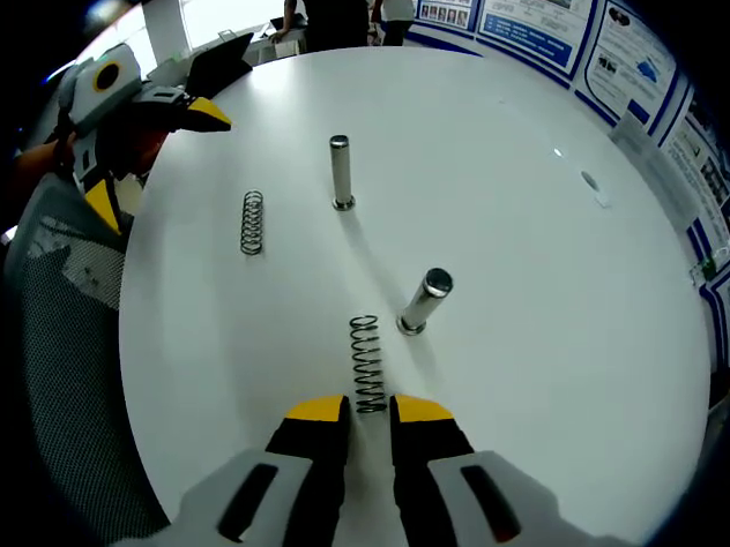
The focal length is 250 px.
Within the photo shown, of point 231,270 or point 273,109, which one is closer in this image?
point 231,270

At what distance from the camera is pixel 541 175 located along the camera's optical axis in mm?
212

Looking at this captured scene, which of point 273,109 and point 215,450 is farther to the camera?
point 273,109

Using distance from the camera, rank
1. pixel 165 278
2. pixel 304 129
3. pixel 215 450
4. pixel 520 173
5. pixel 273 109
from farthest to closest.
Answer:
pixel 273 109, pixel 304 129, pixel 520 173, pixel 165 278, pixel 215 450

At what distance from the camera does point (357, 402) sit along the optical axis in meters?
0.118

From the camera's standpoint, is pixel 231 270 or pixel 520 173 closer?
pixel 231 270

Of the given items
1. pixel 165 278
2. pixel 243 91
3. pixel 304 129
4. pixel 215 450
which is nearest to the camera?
pixel 215 450

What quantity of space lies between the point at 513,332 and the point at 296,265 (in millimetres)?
150

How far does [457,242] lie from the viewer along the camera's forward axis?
16.5cm

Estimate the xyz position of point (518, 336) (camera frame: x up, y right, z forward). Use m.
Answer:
(-0.041, 0.101, 0.134)

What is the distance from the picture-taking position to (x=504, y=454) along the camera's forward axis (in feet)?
0.328

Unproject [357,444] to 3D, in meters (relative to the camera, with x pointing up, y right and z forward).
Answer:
(-0.092, -0.004, 0.108)

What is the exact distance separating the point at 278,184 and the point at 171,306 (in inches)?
5.27

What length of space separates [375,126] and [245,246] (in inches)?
7.36

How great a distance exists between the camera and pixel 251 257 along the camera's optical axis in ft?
0.521

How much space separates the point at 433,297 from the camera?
87 mm

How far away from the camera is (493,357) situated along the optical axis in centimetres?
12.9

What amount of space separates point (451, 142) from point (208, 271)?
10.21 inches

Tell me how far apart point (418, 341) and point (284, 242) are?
11.0cm

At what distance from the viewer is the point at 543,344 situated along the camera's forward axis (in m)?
0.131

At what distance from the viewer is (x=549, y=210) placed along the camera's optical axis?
18.7 centimetres

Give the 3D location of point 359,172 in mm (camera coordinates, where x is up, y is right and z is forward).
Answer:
(86, -5, 196)

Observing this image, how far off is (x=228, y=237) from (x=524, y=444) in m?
0.257
